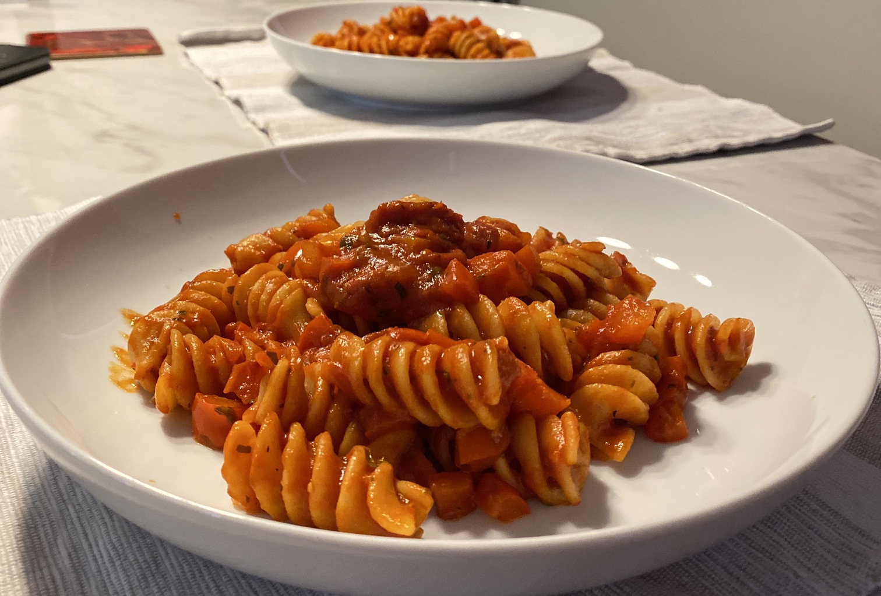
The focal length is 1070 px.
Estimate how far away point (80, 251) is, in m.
0.37
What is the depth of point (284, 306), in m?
0.35
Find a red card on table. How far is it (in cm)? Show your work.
Location: (96, 43)
Edges: (27, 43), (158, 43)
Span in the image = 158 - 27 = 131 px
Real span ≈ 8.2 cm
Depth = focal length × real span / span in the image = 1070 × 8.2 / 131 = 67.0 cm
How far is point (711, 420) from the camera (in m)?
0.34
